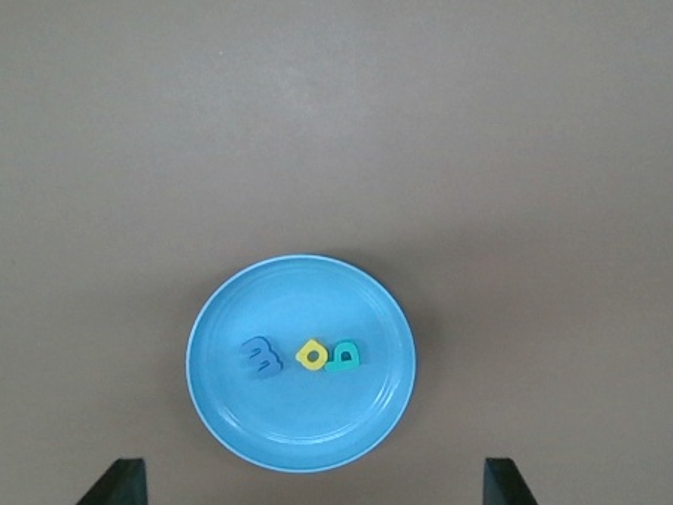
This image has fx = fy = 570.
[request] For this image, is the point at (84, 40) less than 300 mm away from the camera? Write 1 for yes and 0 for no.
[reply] 0
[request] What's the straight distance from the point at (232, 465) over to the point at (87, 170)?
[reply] 294 mm
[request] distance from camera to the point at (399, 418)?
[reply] 504 mm
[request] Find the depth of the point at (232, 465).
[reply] 532 mm
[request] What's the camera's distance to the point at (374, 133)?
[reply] 492 mm
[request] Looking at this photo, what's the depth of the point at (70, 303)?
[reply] 505 mm
